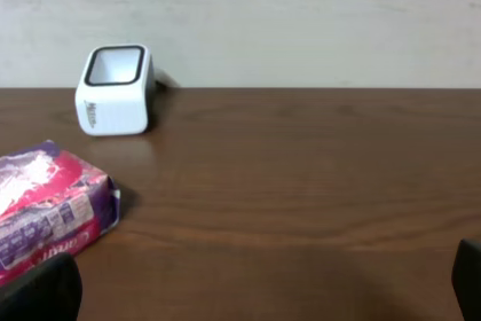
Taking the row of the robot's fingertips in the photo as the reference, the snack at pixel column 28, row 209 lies above it.
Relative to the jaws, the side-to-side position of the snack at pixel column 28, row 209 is 17.5 centimeters to the left.
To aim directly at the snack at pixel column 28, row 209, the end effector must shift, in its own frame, down.
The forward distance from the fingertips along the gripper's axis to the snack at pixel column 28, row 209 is 16.1 centimeters.
